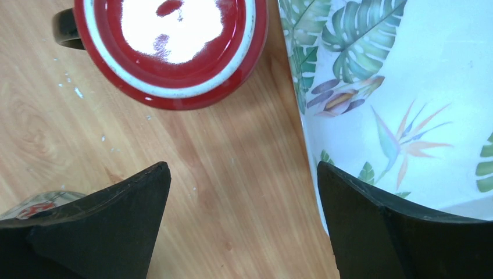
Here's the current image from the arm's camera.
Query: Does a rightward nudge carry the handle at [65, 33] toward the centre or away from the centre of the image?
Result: toward the centre
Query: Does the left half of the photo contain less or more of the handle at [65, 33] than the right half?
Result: more
